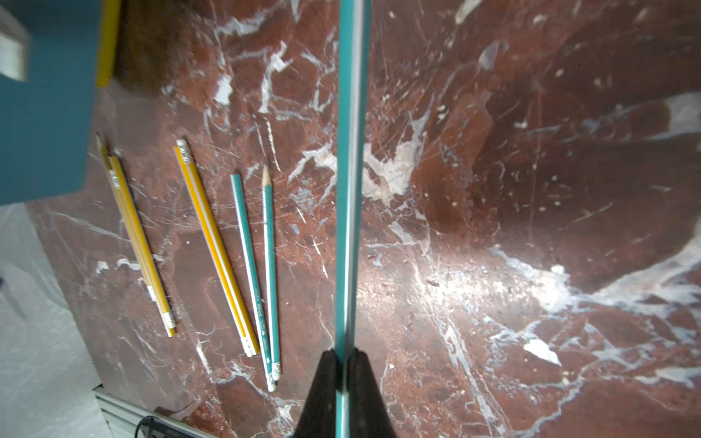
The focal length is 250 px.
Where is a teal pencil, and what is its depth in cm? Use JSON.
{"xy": [237, 186], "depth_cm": 19.0}
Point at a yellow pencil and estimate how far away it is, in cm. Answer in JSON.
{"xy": [115, 175], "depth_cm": 26.5}
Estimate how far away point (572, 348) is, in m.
0.123
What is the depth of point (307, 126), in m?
0.157
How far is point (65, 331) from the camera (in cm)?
50.0
